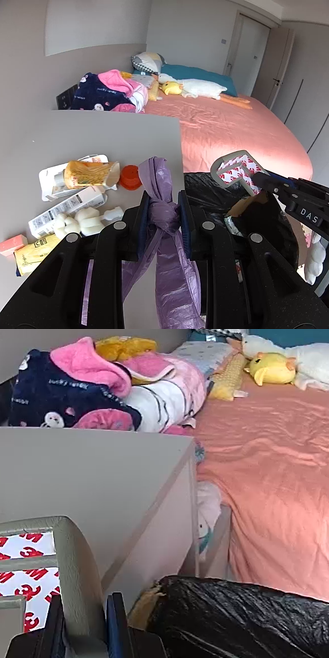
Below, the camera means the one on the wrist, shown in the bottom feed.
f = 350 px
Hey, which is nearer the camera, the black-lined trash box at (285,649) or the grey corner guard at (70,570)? The grey corner guard is in front.
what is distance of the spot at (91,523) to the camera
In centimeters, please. The spot at (91,523) sits about 33.3 cm away.
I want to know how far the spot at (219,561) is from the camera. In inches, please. The spot at (219,561) sits about 31.5 in away.
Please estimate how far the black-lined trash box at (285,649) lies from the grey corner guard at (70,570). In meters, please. Roughly 0.321 m.
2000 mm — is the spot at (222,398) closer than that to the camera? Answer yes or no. yes
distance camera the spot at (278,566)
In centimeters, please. It's roughly 85.7 cm from the lens.
